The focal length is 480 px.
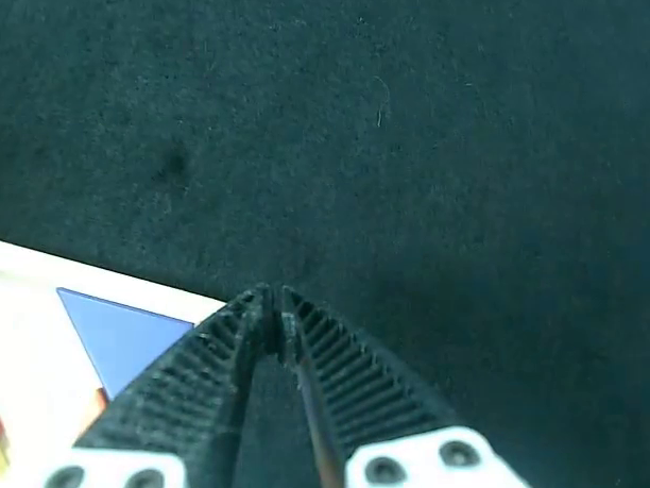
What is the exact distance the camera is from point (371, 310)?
17.6 centimetres

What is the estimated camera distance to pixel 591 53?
0.668 ft

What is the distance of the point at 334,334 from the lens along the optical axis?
11.1 centimetres

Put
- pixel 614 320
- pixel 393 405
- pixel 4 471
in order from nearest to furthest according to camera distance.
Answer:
1. pixel 393 405
2. pixel 4 471
3. pixel 614 320

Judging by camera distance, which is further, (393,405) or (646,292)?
(646,292)

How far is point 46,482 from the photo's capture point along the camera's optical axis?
0.232ft

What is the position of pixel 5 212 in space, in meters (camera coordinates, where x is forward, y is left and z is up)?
(0.173, 0.116, 0.012)

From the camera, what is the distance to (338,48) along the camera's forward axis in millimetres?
195

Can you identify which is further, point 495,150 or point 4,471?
point 495,150

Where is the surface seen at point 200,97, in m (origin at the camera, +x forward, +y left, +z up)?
(0.187, 0.049, 0.057)

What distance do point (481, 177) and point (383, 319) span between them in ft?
0.22

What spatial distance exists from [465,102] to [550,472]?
5.48 inches

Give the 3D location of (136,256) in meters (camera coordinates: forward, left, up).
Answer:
(0.174, 0.068, -0.005)

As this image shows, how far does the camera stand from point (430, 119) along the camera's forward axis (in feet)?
0.63

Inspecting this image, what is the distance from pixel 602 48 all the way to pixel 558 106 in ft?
0.12

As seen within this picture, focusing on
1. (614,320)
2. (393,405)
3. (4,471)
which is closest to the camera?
(393,405)

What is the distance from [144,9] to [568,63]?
0.17m

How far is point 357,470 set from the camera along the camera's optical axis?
0.07 m

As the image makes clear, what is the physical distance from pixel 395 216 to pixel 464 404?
71 millimetres

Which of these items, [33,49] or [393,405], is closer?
[393,405]

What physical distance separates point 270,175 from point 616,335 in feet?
0.46

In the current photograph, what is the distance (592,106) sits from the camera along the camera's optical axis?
19.9 cm

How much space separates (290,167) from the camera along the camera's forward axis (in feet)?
0.60
